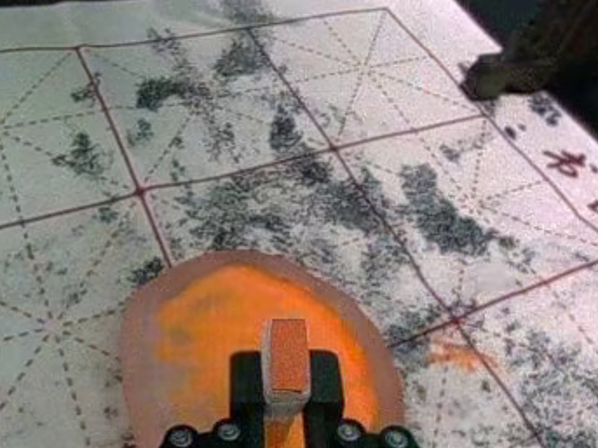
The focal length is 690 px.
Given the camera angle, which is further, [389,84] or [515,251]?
[389,84]

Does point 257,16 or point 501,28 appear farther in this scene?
point 501,28

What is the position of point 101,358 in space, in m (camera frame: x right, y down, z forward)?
(-0.070, 0.047, 0.243)

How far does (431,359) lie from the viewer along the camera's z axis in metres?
0.273

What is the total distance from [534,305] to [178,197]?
0.156m

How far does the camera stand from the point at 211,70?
35.1 cm

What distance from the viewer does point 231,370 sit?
6.11 inches

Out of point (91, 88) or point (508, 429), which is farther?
point (91, 88)

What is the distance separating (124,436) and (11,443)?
0.035 meters

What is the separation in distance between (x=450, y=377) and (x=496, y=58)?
186 mm

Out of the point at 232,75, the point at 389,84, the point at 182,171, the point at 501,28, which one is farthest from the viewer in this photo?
the point at 501,28

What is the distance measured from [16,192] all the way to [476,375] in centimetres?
19.6

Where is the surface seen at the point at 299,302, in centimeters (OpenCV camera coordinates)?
(-0.1, 2.9, 26.0)

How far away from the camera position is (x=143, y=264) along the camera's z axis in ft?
0.887

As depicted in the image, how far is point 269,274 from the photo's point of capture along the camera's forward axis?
26.5 centimetres

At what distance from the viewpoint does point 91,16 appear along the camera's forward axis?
35.5cm

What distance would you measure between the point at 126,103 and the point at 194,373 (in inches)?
5.73

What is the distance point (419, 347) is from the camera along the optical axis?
10.83 inches

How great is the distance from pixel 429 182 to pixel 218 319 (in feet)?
0.451

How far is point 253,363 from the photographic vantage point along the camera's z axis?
15.7 centimetres

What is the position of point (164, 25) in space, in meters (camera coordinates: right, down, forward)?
(-0.074, -0.109, 0.365)

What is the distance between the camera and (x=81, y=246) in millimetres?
269

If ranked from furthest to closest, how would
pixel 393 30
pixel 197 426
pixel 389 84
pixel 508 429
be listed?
pixel 393 30
pixel 389 84
pixel 508 429
pixel 197 426
